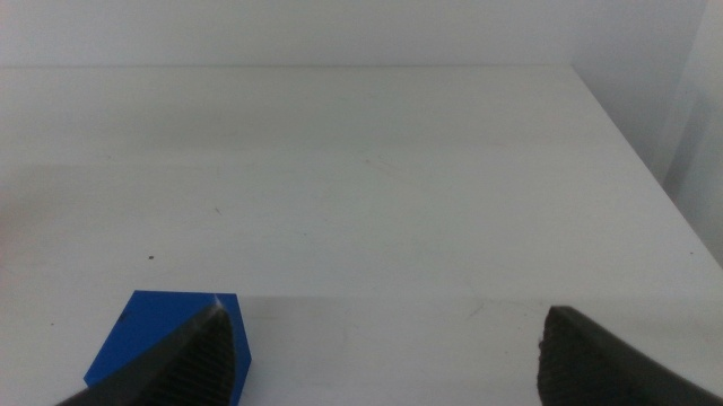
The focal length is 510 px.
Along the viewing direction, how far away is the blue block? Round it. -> 24 centimetres
